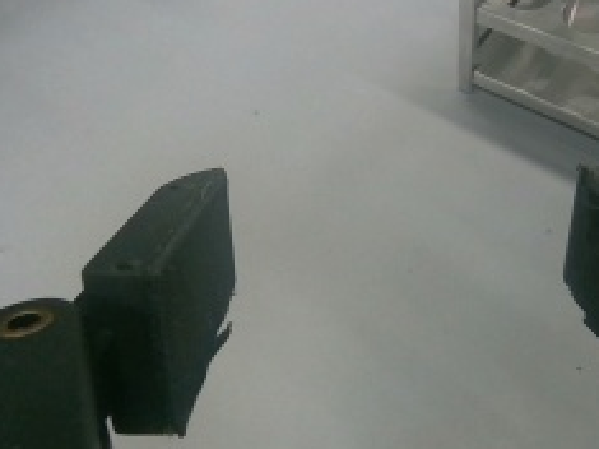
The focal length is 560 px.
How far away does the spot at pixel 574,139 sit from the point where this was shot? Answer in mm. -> 197
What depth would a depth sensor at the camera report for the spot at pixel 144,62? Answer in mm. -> 267
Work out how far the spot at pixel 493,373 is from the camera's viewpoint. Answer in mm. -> 163
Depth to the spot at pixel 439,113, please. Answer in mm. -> 216
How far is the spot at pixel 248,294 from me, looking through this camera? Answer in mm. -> 195
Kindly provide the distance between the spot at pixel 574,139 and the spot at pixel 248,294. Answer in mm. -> 133
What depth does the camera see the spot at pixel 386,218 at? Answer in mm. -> 198
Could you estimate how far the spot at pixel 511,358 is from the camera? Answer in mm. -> 164
